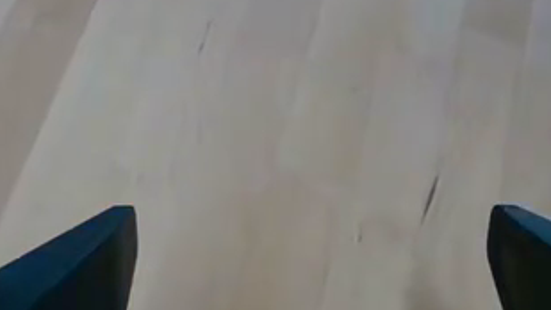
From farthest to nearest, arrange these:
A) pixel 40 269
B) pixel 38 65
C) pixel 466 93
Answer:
pixel 466 93 → pixel 38 65 → pixel 40 269

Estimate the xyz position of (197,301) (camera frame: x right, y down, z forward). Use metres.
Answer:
(-0.044, 0.082, 0.327)

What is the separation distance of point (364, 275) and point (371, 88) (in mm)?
118

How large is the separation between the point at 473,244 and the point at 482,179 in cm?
4.2

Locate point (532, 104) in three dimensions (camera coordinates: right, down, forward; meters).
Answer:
(0.169, -0.034, 0.386)

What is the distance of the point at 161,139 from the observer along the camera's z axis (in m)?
0.35

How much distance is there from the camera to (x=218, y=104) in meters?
0.36

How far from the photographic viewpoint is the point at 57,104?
1.132ft

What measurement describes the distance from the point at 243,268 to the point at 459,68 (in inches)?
7.61

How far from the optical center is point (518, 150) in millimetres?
376

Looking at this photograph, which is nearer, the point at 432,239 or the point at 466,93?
the point at 432,239

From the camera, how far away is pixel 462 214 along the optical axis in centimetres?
36.0

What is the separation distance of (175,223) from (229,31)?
0.423 ft

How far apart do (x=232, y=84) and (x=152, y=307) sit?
5.58 inches

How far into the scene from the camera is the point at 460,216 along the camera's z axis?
0.36 meters

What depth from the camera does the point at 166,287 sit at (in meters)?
0.33

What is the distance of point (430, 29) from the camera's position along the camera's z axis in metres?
0.39

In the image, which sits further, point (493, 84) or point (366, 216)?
point (493, 84)

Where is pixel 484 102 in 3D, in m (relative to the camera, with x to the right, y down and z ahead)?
(0.136, -0.035, 0.381)

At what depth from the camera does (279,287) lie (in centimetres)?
33.5

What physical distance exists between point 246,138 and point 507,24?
0.20m

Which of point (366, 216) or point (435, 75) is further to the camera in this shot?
point (435, 75)

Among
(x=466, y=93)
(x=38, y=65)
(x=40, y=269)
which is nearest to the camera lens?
(x=40, y=269)
